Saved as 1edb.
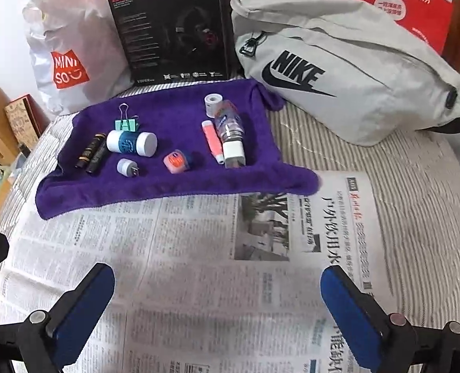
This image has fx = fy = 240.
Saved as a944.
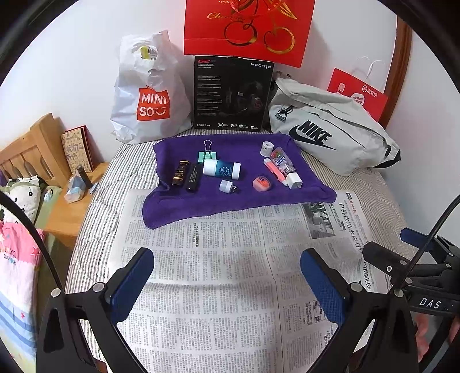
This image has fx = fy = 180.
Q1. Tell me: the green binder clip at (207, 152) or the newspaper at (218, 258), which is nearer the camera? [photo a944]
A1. The newspaper

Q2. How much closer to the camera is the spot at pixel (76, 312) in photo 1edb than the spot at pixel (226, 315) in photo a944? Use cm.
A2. 14.1cm

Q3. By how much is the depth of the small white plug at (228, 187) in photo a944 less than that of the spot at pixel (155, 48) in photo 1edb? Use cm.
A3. 7.6cm

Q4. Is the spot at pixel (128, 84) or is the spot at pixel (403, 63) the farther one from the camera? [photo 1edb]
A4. The spot at pixel (128, 84)

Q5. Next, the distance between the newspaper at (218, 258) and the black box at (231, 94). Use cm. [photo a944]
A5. Roughly 41.4cm

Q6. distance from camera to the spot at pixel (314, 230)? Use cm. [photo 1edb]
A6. Roughly 26.4cm

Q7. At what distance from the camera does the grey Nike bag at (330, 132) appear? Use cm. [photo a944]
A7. Roughly 38.6cm

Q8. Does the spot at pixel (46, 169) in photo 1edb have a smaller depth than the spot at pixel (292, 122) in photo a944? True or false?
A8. True

